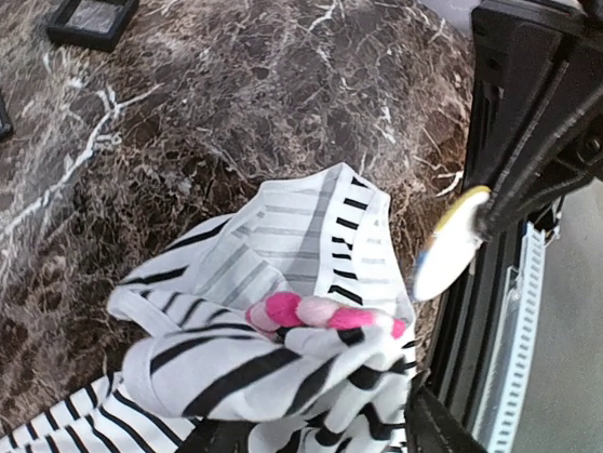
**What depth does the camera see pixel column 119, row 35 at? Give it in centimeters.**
27.7 centimeters.

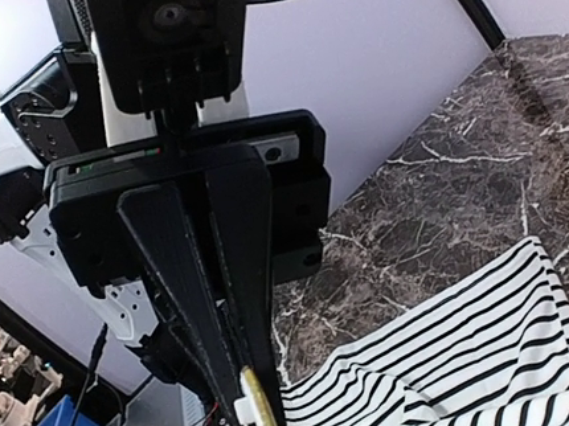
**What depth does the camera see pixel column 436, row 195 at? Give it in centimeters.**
56.3 centimeters.

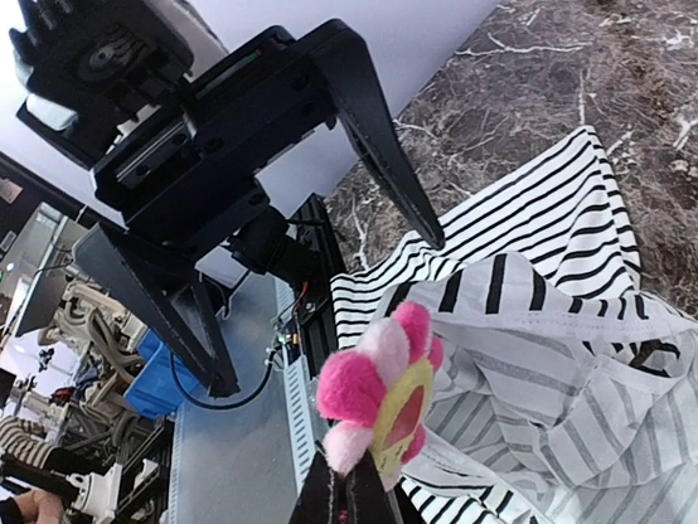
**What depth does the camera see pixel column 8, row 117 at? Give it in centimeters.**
59.9 centimeters.

